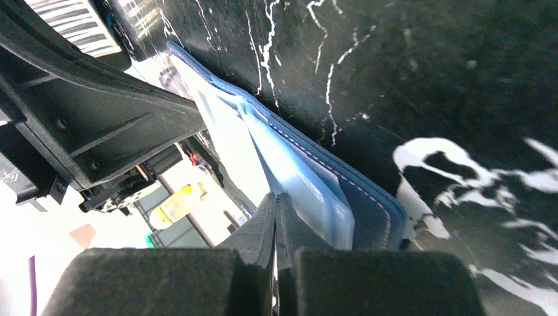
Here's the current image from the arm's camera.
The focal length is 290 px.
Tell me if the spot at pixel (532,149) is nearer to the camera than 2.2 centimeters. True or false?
False

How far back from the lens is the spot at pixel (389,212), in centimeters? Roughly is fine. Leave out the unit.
8

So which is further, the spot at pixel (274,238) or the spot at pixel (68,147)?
spot at pixel (68,147)

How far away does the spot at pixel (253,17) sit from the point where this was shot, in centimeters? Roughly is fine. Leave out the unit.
8

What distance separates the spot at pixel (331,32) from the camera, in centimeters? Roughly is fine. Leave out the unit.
6

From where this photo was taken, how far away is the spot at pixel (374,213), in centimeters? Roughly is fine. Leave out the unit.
8

